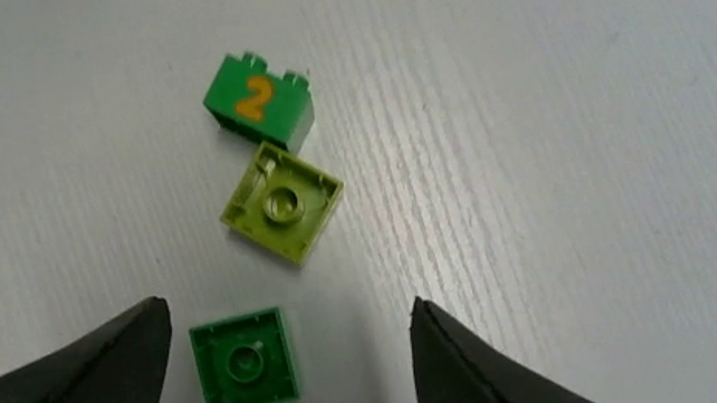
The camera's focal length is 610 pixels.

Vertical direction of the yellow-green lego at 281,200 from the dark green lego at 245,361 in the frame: up
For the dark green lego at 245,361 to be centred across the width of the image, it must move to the right.
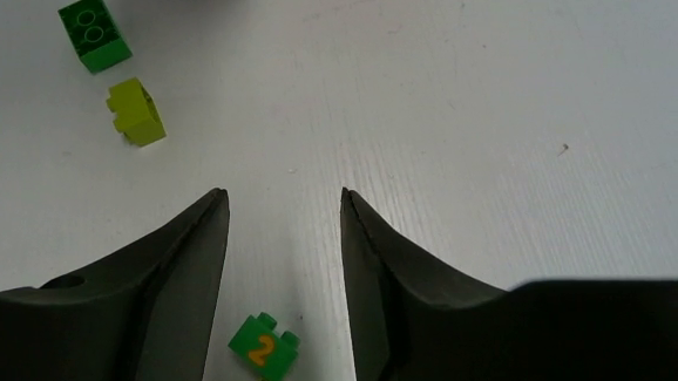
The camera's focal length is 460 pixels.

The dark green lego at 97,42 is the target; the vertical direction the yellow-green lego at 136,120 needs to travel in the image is up.
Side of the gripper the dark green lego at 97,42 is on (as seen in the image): left
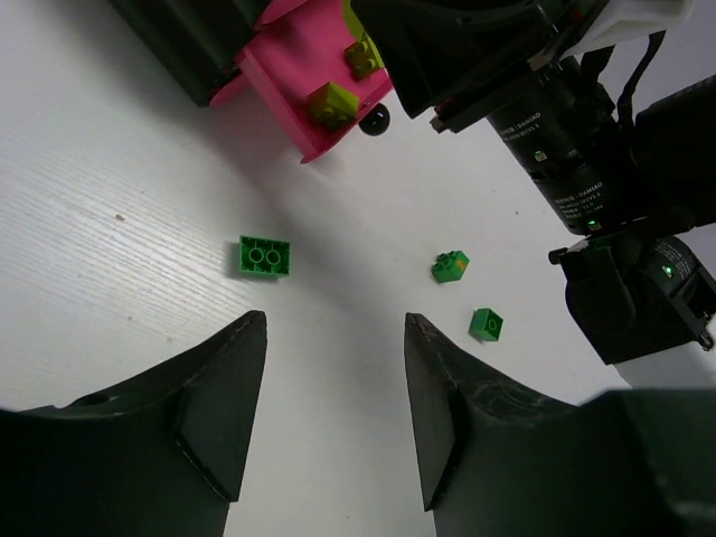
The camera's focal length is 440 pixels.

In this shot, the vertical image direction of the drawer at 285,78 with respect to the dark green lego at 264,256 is up.
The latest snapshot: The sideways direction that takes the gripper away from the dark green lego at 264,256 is right.
